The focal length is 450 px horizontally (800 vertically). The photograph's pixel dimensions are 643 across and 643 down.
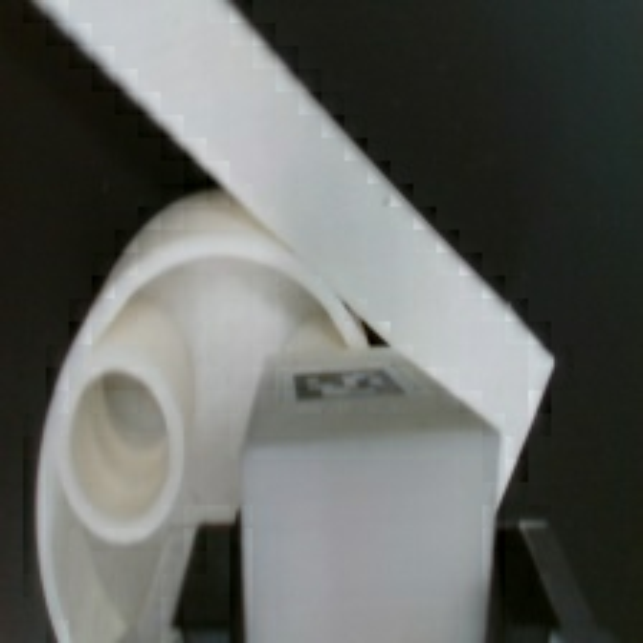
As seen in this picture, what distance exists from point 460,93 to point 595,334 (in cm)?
7.4

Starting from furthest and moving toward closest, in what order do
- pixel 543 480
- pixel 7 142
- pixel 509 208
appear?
pixel 543 480 → pixel 509 208 → pixel 7 142

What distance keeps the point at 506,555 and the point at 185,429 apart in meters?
0.084

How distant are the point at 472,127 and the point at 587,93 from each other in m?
0.039

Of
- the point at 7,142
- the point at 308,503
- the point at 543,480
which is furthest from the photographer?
the point at 543,480

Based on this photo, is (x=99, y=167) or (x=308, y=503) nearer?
(x=308, y=503)

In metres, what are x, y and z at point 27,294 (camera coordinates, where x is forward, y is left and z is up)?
(0.140, 0.092, 0.004)

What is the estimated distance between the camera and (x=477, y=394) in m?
0.132

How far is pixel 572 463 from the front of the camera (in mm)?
176

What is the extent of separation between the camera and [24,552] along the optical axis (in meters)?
0.157

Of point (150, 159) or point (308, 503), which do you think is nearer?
point (308, 503)

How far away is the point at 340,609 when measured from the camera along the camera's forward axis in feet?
0.232

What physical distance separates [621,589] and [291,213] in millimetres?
173

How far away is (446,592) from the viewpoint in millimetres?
72

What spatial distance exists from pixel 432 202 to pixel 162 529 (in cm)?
10.8

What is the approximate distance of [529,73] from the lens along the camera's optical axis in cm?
14.4

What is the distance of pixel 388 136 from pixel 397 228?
30 mm

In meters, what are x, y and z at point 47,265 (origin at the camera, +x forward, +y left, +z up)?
(0.139, 0.085, 0.009)

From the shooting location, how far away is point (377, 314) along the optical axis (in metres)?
0.124

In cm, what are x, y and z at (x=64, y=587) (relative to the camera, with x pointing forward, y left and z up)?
(13.4, 7.7, -4.5)

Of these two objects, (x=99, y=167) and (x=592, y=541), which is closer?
(x=99, y=167)

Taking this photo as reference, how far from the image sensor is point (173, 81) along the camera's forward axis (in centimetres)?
10.6

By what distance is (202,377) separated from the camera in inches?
5.62
